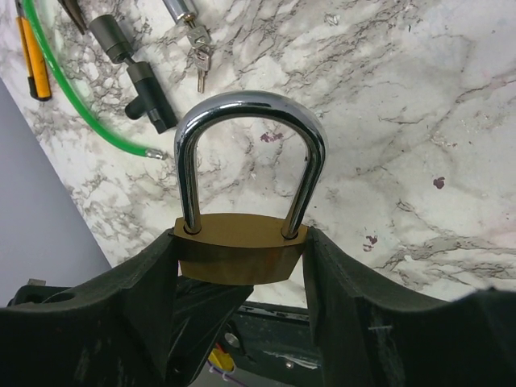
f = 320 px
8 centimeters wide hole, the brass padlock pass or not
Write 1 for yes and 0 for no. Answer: 1
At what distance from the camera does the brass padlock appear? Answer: approximately 13.3 centimeters
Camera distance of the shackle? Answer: approximately 9.4 centimeters
